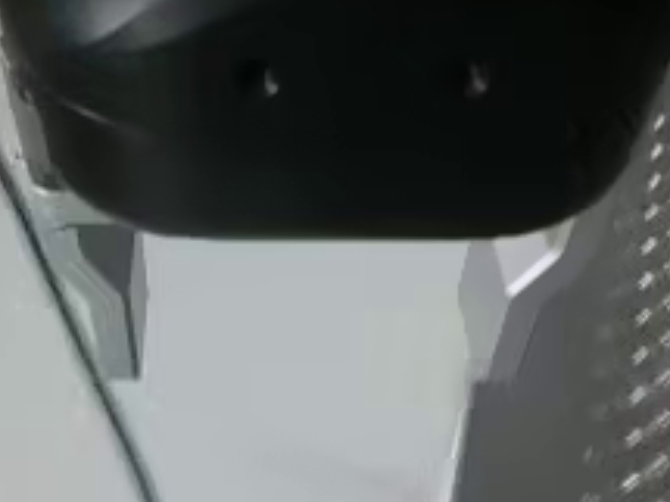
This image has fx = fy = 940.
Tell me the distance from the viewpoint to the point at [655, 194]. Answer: 46.9 centimetres.
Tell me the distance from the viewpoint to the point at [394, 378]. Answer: 40.4 centimetres.
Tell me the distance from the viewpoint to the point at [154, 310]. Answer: 42.2 centimetres.
